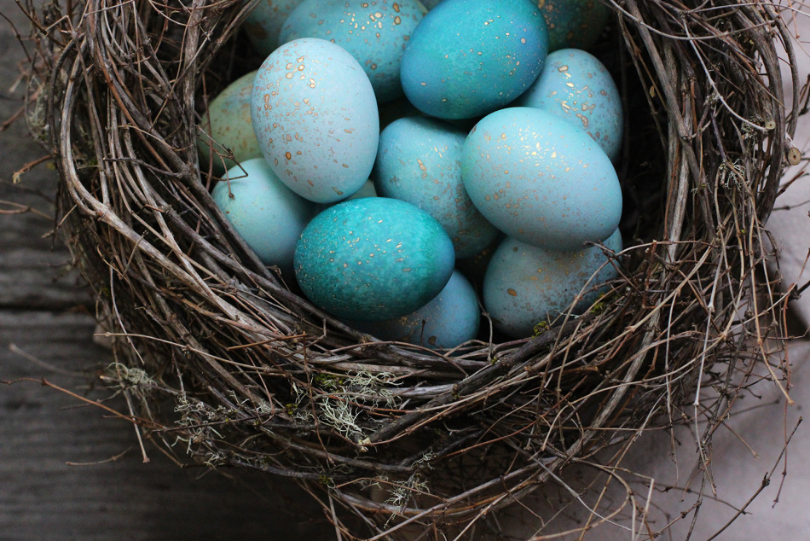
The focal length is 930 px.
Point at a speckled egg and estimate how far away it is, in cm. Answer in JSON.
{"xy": [373, 258], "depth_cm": 31.6}
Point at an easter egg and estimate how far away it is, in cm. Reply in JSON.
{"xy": [315, 119], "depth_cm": 32.1}
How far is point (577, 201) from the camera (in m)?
0.315
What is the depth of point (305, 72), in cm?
32.2
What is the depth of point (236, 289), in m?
0.320
